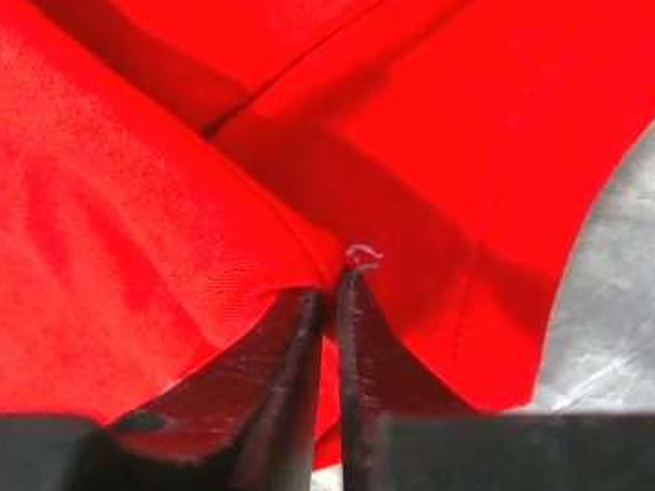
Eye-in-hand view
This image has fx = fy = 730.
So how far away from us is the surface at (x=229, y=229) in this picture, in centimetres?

Approximately 16.7 cm.

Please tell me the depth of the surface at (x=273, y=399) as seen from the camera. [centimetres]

About 8.6 cm.

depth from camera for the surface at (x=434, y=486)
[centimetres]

That's 3.3 cm.

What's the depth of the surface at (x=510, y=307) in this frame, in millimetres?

Looks like 171 mm.

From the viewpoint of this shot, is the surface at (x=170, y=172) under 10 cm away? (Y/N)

N

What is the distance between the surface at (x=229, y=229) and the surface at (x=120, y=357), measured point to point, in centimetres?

Around 7.8 cm, point to point.

